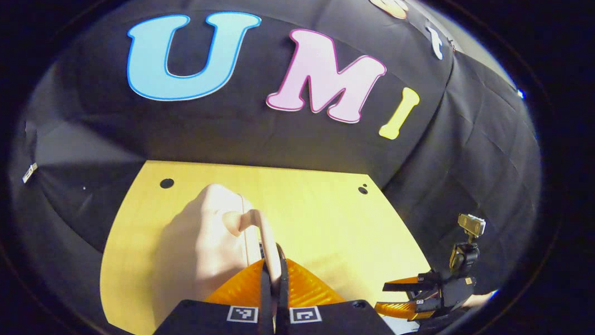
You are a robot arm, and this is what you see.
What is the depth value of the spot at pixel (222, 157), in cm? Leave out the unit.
62.3
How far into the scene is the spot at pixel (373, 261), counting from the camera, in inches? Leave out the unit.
19.7
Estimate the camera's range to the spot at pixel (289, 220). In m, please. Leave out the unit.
0.555
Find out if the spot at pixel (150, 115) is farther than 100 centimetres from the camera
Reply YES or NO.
NO
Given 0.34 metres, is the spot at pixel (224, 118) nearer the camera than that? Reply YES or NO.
NO
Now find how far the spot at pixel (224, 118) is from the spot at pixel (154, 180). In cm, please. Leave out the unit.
38.5
